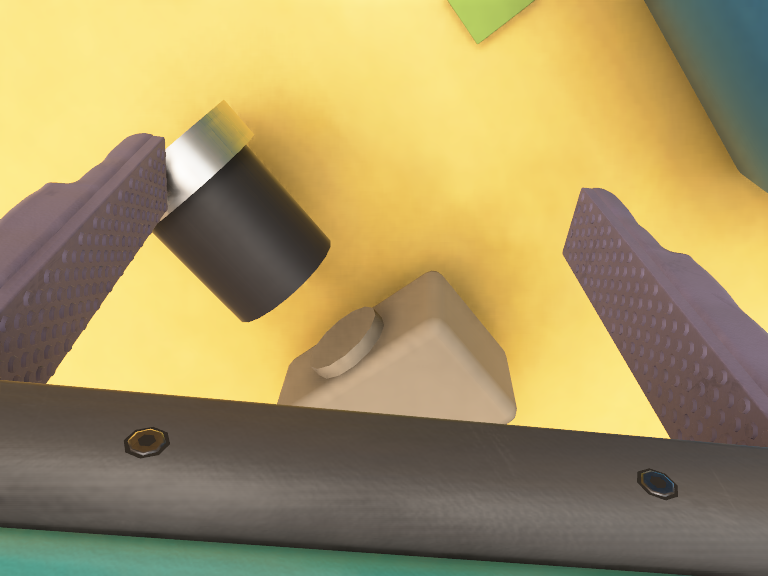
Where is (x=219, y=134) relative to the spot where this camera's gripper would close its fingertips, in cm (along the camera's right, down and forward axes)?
(-5.3, -2.4, 1.5)

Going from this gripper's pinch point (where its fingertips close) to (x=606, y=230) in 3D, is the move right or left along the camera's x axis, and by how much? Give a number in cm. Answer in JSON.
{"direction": "right", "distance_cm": 6.5}

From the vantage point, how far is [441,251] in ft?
1.024

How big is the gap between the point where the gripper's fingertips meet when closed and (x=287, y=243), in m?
0.046

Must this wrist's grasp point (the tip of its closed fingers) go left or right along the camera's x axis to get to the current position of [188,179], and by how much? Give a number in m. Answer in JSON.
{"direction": "left", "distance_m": 0.062}

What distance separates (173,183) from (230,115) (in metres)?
0.034

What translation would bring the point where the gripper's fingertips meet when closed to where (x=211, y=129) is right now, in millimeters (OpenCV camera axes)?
(-55, -25, 13)

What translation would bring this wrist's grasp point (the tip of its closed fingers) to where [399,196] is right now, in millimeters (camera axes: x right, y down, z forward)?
(10, -14, 94)

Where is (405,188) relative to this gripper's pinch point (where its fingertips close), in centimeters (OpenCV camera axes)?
(1.3, -1.7, 9.2)

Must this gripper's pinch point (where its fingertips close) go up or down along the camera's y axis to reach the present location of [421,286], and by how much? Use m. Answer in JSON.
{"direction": "down", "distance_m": 0.028}

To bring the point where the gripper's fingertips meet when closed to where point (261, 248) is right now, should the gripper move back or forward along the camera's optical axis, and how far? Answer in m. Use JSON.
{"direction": "forward", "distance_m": 0.026}

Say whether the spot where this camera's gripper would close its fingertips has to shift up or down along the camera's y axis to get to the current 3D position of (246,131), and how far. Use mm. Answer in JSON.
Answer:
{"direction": "up", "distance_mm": 28}

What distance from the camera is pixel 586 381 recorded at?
0.344 meters

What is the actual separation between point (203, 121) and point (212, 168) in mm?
16

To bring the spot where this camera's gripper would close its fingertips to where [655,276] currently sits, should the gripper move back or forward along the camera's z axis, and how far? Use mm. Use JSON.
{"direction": "back", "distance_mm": 53}

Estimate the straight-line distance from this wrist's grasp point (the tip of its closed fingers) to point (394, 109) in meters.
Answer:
0.090

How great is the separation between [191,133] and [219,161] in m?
0.012

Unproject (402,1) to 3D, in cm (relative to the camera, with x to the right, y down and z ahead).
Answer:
(0.7, -11.5, 26.1)

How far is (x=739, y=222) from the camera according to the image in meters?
0.298

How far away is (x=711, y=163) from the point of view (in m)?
0.285
